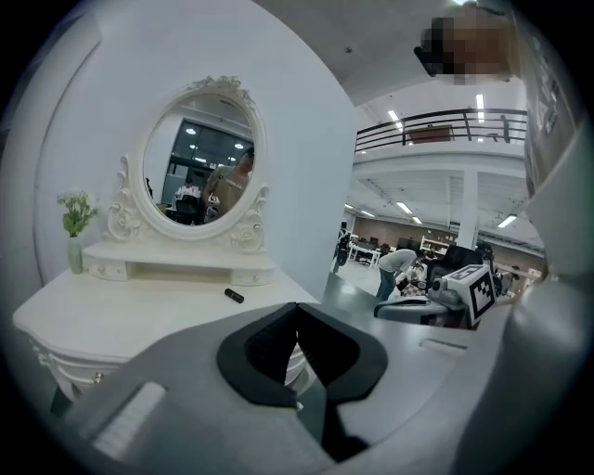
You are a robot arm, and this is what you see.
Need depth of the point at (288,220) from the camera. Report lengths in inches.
29.2 in, roughly.
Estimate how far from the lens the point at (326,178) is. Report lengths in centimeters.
Estimated at 84.0 cm.
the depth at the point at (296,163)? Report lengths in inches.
Roughly 27.4 in from the viewpoint.
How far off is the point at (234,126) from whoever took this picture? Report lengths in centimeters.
50.0 cm.
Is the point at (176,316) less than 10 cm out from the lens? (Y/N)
N
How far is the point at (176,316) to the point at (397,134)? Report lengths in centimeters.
Roughly 403.7 cm.
